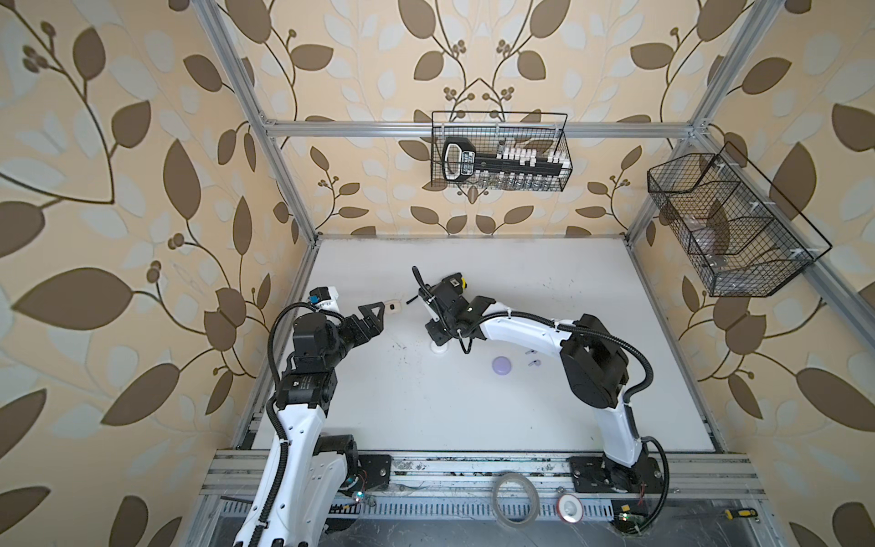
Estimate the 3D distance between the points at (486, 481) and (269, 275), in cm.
81.2
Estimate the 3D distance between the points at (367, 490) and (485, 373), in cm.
38.1
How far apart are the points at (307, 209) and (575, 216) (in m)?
0.947
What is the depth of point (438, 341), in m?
0.822
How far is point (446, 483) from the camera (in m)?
0.743
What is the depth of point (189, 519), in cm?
70.3
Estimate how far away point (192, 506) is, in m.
0.718
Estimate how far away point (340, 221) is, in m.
1.210
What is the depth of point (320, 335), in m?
0.584
